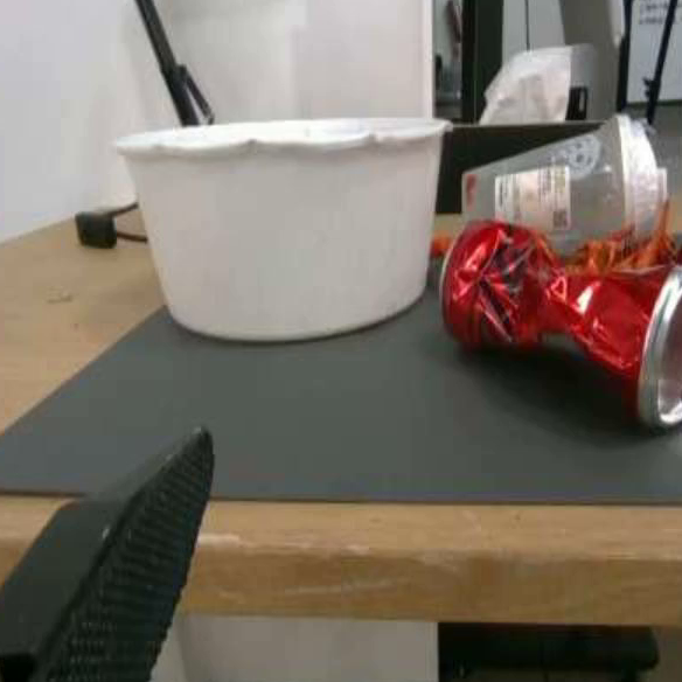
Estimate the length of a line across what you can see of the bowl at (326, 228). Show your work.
Actual size ≈ 17.5 cm
Edge pixels: (149, 236), (431, 224)
Size in pixels = sqrt((431 - 149)^2 + (236 - 224)^2) = 282 px
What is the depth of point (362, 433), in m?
0.25
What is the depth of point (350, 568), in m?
0.19
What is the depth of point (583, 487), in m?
0.21
